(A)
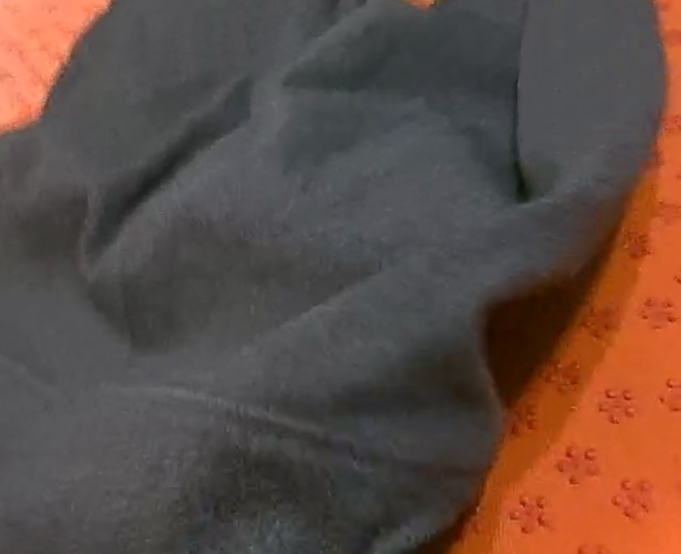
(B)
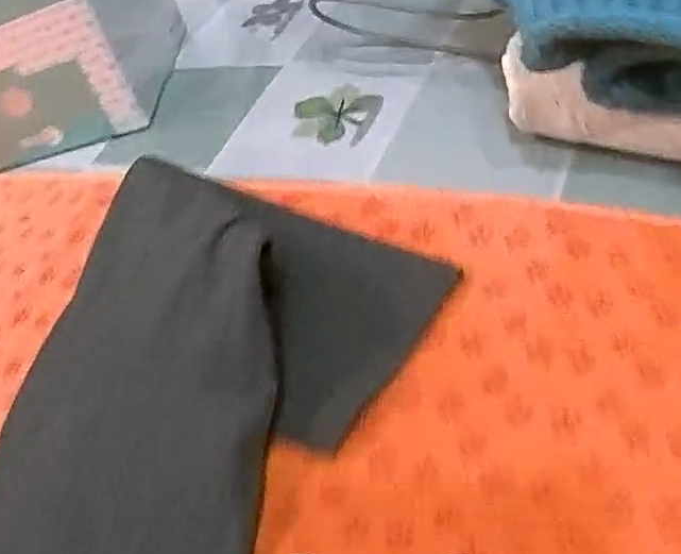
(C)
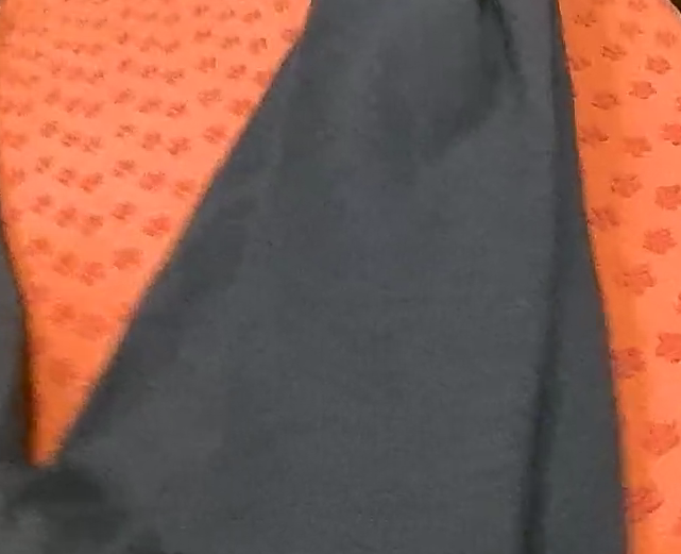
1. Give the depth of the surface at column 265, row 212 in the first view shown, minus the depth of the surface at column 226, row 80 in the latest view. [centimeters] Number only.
-16.6
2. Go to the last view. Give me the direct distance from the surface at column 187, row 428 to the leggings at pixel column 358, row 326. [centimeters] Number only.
6.7
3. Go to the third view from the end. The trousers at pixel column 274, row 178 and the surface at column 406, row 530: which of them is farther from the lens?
trousers at pixel column 274, row 178
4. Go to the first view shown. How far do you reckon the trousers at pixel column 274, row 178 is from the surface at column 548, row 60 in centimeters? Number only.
11.5
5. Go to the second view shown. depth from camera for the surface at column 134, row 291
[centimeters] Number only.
35.5
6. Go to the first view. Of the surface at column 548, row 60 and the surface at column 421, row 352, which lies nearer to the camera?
surface at column 421, row 352
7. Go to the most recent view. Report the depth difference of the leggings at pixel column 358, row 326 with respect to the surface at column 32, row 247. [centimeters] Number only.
-8.3
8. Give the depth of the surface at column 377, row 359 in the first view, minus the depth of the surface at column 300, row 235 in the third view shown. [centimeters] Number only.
-12.2
